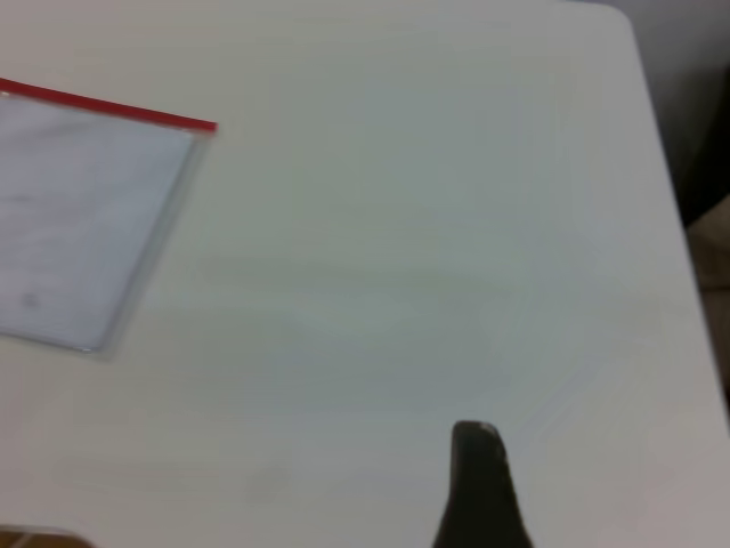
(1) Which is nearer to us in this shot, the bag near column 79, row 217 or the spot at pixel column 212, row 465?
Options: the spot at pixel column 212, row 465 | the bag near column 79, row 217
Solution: the spot at pixel column 212, row 465
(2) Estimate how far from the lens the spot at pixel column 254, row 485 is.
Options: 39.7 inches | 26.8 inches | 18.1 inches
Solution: 18.1 inches
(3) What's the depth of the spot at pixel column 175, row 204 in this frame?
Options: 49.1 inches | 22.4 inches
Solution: 22.4 inches
